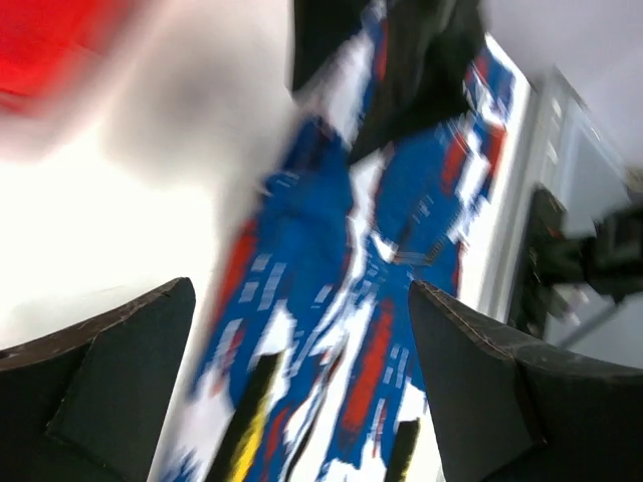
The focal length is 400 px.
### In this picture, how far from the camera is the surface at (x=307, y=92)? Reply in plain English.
Approximately 26.2 centimeters.

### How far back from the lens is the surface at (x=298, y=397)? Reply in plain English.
Depth: 27.3 centimeters.

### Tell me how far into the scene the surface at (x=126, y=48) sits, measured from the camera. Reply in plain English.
It's about 26.2 centimeters away.

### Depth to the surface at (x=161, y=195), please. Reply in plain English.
It's roughly 26.5 centimeters from the lens.

